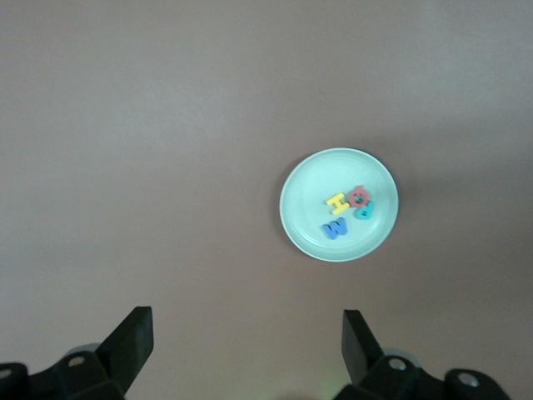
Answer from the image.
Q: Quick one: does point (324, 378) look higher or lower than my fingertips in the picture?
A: Point (324, 378) is lower in the picture.
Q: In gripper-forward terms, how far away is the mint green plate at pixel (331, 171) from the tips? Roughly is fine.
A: The mint green plate at pixel (331, 171): 16 in.
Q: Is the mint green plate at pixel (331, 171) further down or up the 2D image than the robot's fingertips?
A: In the 2D image, the mint green plate at pixel (331, 171) appears further up.
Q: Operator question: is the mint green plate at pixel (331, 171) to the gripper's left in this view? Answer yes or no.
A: no
